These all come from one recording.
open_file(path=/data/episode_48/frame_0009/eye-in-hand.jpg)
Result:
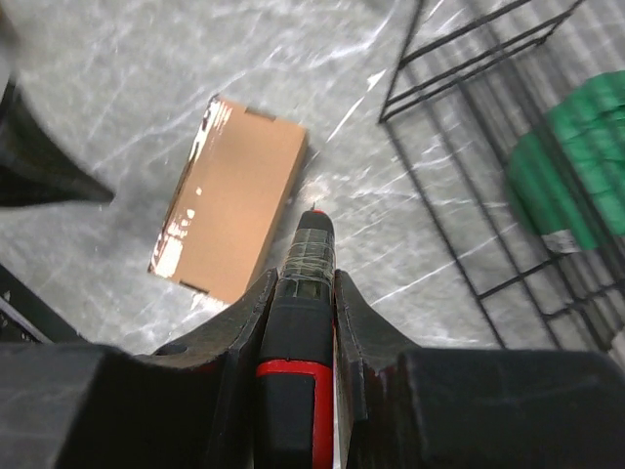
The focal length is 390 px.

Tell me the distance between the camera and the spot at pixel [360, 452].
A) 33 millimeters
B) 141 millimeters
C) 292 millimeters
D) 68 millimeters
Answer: D) 68 millimeters
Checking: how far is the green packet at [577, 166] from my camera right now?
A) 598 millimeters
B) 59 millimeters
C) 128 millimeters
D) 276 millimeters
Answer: D) 276 millimeters
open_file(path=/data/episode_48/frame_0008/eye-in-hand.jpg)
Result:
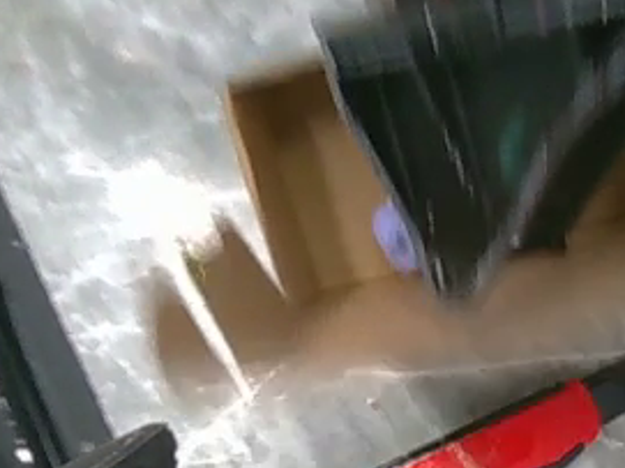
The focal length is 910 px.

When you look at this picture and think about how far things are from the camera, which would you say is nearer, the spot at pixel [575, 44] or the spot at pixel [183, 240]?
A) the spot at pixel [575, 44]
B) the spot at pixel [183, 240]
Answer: A) the spot at pixel [575, 44]
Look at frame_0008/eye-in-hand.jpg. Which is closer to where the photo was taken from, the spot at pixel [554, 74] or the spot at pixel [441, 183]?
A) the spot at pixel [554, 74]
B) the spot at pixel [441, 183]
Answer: A) the spot at pixel [554, 74]
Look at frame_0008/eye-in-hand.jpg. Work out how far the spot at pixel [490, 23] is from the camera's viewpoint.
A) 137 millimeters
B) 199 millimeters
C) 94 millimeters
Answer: B) 199 millimeters
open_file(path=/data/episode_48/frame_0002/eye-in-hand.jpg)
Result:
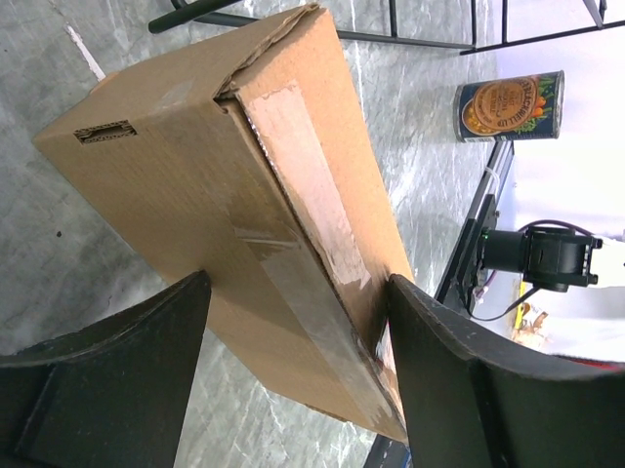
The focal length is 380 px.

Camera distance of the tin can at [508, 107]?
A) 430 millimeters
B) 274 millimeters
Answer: A) 430 millimeters
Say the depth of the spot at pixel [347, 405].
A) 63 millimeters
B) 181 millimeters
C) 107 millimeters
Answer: B) 181 millimeters
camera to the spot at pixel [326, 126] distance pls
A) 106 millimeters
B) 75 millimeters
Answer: A) 106 millimeters
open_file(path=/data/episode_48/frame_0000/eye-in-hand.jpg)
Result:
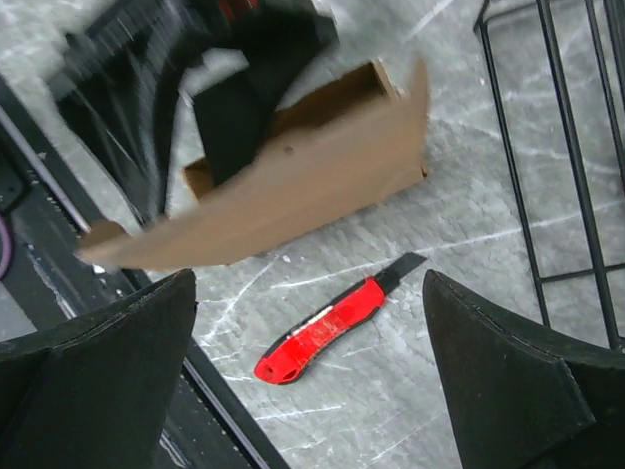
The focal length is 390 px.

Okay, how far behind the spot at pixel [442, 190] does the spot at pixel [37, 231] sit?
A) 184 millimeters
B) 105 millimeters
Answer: B) 105 millimeters
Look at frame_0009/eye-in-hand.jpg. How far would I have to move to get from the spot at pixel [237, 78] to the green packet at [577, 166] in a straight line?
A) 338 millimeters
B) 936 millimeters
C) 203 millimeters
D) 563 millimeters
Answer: A) 338 millimeters
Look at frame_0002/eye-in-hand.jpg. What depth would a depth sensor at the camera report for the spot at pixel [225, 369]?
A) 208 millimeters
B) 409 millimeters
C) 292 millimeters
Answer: A) 208 millimeters
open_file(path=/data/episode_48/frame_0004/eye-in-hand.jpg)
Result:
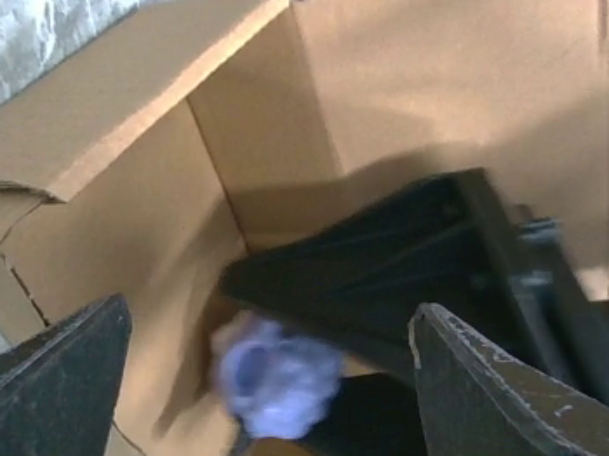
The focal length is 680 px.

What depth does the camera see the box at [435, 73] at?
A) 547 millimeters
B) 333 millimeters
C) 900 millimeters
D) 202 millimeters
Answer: D) 202 millimeters
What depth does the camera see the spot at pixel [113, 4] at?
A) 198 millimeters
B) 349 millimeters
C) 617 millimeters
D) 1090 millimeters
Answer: A) 198 millimeters
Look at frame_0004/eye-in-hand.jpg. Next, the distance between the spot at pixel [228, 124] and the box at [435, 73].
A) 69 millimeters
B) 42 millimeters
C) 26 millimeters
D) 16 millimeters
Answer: A) 69 millimeters
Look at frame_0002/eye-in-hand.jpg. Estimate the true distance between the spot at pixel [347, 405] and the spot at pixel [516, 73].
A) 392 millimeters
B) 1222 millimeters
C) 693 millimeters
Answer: C) 693 millimeters
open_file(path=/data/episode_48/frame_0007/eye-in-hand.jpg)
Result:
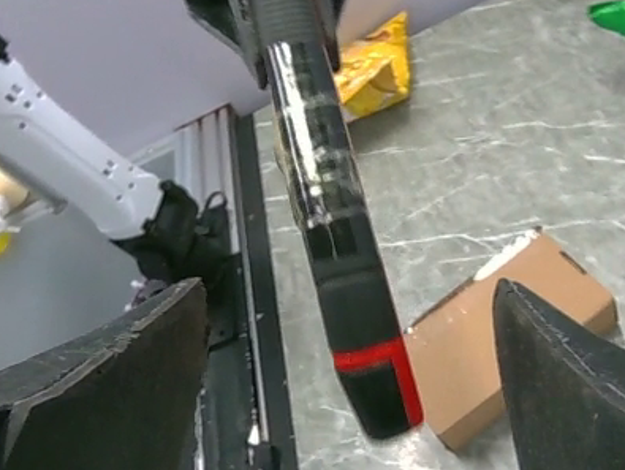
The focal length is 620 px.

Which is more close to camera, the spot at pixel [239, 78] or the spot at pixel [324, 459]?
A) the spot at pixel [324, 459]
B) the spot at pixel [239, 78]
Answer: A) the spot at pixel [324, 459]
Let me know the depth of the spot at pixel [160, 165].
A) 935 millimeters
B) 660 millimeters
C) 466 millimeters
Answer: A) 935 millimeters
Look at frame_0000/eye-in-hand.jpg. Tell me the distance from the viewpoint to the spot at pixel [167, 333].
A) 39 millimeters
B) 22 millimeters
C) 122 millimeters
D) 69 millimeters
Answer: C) 122 millimeters
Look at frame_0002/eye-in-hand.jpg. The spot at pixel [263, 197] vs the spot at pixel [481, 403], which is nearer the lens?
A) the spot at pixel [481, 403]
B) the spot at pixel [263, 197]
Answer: A) the spot at pixel [481, 403]
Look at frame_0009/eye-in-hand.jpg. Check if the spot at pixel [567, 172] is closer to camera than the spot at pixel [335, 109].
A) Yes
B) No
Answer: A) Yes
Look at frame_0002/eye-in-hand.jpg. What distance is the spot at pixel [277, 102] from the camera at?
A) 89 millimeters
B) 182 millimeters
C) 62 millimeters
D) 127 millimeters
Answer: A) 89 millimeters
